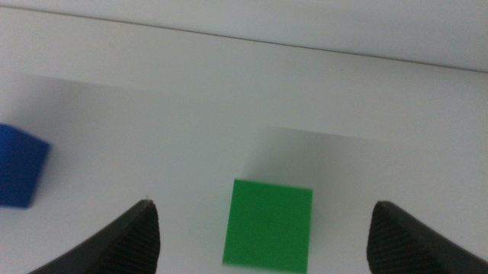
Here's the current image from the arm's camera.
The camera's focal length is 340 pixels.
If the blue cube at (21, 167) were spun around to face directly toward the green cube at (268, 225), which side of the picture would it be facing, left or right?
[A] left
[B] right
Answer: B
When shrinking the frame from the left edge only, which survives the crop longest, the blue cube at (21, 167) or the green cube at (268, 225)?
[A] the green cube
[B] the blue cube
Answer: A
